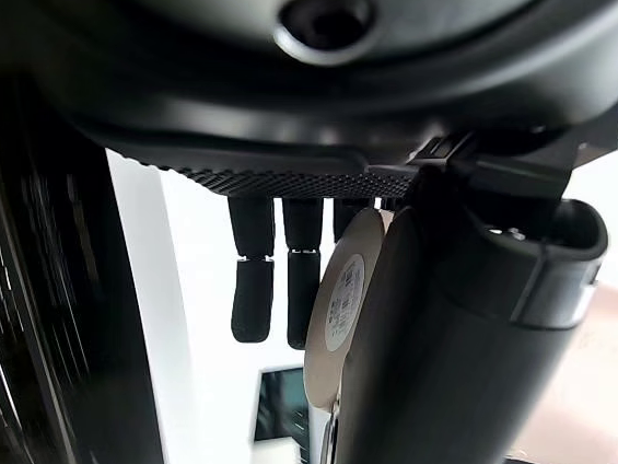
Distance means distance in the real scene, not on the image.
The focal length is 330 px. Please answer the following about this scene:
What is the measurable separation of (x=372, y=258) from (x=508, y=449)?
56 mm

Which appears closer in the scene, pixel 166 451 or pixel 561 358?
pixel 561 358

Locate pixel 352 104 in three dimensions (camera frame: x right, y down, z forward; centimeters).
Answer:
(0.7, -1.9, 5.1)

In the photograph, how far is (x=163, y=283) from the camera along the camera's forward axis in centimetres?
31.7

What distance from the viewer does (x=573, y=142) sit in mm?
53

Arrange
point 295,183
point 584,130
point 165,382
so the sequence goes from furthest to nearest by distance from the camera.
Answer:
point 165,382 → point 295,183 → point 584,130

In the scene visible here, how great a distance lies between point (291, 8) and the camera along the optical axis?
0.148 feet

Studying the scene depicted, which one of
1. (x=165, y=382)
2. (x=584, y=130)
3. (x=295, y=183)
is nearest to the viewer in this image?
(x=584, y=130)

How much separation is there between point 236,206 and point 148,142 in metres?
0.081

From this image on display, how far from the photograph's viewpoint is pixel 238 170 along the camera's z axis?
0.072 meters

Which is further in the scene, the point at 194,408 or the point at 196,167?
the point at 194,408

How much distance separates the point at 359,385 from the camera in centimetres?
7.5

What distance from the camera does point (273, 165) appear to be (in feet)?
0.212

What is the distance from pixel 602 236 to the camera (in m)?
0.052

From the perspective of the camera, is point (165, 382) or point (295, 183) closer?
point (295, 183)

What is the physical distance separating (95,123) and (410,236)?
57 millimetres

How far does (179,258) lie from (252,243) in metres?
0.201

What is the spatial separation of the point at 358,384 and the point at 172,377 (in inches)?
12.33

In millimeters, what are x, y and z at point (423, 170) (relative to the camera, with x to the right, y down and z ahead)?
(22, -12, 63)

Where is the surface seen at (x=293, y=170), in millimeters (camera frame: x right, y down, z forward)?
(-3, -12, 65)

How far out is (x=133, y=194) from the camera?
11.95 inches

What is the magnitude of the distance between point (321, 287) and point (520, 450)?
0.095 m

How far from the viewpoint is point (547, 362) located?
0.187 ft
